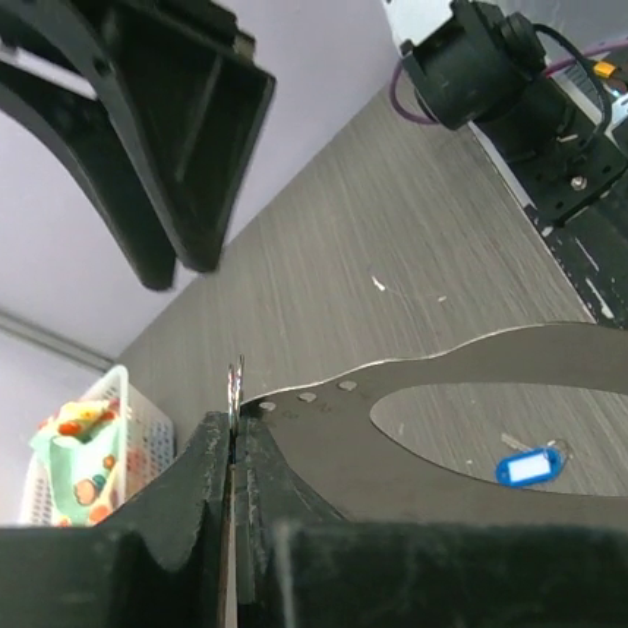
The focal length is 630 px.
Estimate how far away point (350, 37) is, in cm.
76.1
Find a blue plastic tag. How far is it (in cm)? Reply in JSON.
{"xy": [532, 467], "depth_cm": 44.0}
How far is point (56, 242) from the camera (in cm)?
95.4
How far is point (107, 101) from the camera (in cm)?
22.3
